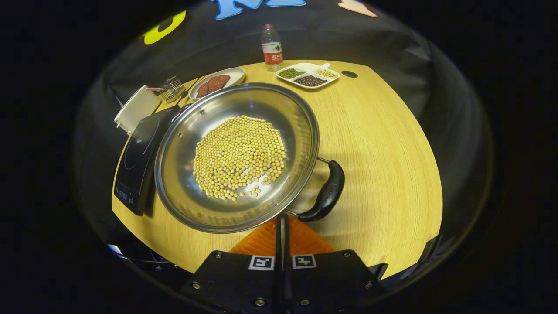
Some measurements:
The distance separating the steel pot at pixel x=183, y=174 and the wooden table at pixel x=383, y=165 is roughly 36.0 centimeters.
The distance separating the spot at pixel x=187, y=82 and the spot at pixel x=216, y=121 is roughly 60.0 centimeters.
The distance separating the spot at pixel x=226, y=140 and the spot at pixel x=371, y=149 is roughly 26.5 centimeters.
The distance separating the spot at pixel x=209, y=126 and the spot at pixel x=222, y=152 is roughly 8.0 centimeters.
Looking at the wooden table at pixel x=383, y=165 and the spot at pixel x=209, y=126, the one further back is the spot at pixel x=209, y=126.
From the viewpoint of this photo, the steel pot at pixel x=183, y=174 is 20.9 centimeters away.
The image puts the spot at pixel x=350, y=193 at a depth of 18.8 centimeters.
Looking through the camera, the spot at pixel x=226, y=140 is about 23.7 centimeters away.
